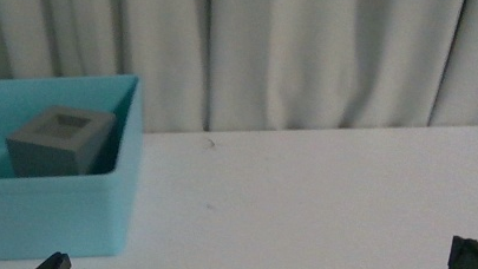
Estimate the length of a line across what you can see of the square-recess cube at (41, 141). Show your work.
Real span ≈ 10.5 cm
Endpoints: (7, 141), (105, 141)
Span in the image = 105 − 7 = 98 px
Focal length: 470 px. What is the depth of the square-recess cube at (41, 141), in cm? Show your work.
Distance from the camera = focal length × real span / span in the image = 470 × 10.5 / 98 = 50.4 cm
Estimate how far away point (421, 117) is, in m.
0.675
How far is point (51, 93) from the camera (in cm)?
61.6
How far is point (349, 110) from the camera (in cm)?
68.5
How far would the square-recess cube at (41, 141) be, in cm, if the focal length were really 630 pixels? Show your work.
Distance from the camera = focal length × real span / span in the image = 630 × 10.5 / 98 = 67.5 cm
